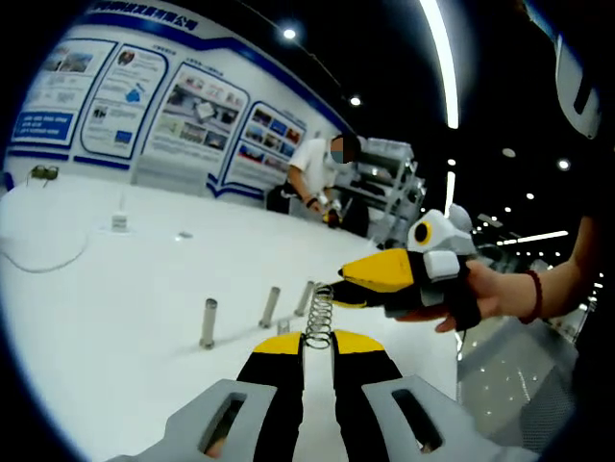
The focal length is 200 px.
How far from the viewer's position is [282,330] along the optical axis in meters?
0.238

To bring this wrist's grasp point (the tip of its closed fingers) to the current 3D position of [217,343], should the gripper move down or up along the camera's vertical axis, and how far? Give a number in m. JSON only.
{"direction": "down", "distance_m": 0.056}

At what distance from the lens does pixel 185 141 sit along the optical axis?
1611 mm

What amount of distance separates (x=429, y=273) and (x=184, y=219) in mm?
608

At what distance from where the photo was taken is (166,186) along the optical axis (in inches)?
32.06

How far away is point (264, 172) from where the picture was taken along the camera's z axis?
8.358ft

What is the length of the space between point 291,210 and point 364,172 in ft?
9.496

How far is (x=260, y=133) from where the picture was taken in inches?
87.92

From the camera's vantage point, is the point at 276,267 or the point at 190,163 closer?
the point at 276,267

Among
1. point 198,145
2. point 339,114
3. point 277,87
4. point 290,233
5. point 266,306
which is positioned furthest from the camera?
point 339,114

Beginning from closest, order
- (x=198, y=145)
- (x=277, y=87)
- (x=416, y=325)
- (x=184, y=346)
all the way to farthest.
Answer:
(x=184, y=346), (x=416, y=325), (x=198, y=145), (x=277, y=87)

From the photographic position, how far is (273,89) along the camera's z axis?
2.038 meters

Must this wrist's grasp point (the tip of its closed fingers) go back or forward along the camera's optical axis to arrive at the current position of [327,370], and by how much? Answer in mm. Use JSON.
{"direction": "forward", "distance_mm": 83}

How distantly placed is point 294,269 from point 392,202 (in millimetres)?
2008

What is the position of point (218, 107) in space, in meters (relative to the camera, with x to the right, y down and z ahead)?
(-0.996, -1.372, 1.691)

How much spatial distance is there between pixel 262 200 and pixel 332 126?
5.810ft

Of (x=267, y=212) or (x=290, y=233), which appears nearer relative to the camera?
(x=290, y=233)

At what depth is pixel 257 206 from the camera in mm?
2693

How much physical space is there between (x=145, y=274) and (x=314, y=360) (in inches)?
10.29

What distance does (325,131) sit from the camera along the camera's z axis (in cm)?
302.7

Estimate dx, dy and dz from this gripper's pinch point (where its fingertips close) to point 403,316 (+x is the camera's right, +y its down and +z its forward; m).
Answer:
(0.090, 0.023, 0.067)

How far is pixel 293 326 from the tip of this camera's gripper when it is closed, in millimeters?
166

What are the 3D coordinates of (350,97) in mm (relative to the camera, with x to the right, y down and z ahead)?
(648, -2341, 2836)

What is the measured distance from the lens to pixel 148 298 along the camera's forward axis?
0.600 feet

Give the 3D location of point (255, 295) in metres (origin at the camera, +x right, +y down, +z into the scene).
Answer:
(-0.090, 0.095, 0.306)

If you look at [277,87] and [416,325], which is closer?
[416,325]

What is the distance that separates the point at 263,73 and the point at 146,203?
2.275 meters
